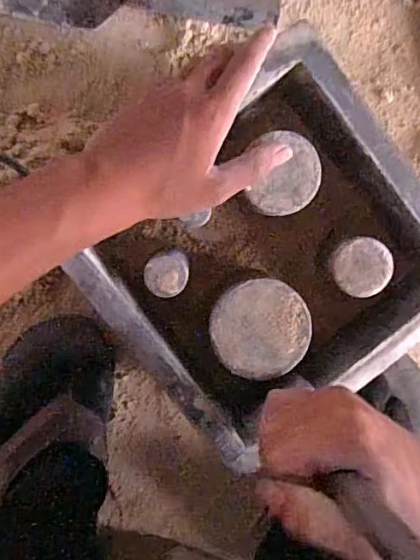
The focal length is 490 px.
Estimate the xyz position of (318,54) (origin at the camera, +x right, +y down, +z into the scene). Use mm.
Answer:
(76, -157, 334)

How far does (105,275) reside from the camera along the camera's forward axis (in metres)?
0.351

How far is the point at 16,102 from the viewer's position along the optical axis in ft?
1.446

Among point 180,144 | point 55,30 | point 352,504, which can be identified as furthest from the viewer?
point 55,30

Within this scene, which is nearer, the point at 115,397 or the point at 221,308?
the point at 221,308

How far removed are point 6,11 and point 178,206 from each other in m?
0.282

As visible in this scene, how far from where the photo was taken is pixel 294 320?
0.361 m

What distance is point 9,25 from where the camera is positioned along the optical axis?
0.434 m

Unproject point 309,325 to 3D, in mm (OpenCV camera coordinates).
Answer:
(73, 33, 362)

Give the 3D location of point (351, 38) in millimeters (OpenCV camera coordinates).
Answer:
(132, -227, 450)

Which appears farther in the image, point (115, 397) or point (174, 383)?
point (115, 397)

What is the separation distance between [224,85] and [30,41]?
9.18 inches

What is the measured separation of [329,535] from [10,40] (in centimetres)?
46.0

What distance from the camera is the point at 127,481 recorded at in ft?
1.638

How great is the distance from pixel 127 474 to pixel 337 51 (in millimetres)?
459

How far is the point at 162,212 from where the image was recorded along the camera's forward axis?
1.015ft

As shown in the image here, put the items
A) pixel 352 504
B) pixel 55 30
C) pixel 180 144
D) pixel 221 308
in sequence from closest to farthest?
pixel 352 504, pixel 180 144, pixel 221 308, pixel 55 30

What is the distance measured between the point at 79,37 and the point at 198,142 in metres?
0.222

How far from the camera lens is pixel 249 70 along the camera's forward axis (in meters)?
0.319

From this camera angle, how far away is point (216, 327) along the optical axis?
1.180 ft

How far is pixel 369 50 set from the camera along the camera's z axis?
45.1 centimetres

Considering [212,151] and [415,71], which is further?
[415,71]

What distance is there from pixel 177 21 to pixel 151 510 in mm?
473
